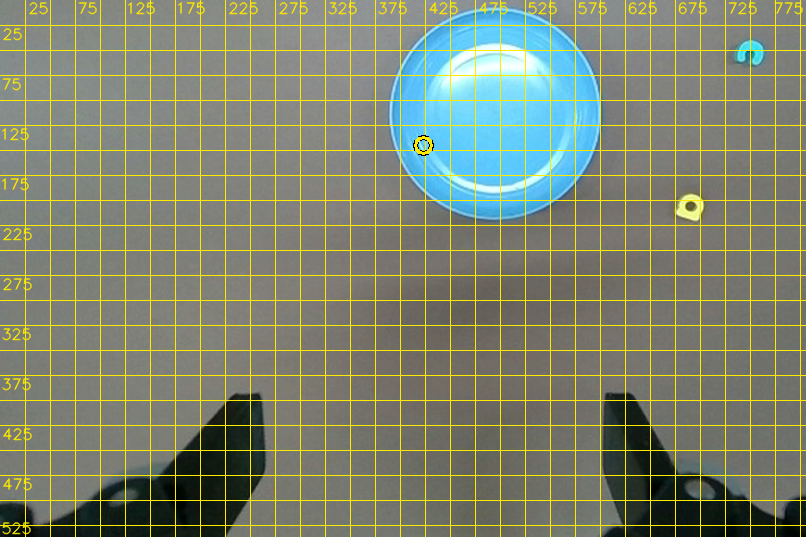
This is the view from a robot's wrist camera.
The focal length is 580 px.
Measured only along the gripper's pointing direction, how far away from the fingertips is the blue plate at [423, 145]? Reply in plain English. Only counting the approach direction, the blue plate at [423, 145] is forward of the fingertip plane by 403 millimetres.
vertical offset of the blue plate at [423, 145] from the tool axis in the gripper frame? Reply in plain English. Viewed through the wrist-mounted camera, the blue plate at [423, 145] is displaced vertically from the gripper's boresight by 69 millimetres up.
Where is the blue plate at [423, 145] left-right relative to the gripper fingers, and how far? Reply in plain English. In the left-right direction, the blue plate at [423, 145] is displaced from the claw by 38 millimetres to the left.
